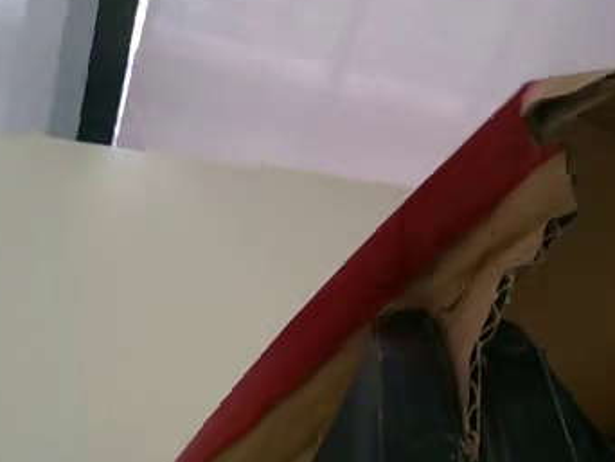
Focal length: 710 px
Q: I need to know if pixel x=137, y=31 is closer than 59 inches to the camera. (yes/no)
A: yes
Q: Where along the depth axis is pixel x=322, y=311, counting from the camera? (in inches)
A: Close to 4.1 inches.
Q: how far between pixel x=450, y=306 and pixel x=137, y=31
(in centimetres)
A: ~73.1 centimetres
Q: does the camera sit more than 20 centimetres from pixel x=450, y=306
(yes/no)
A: no
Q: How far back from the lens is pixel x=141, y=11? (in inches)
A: Roughly 29.2 inches.
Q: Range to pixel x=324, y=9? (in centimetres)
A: Estimated at 81.7 centimetres.
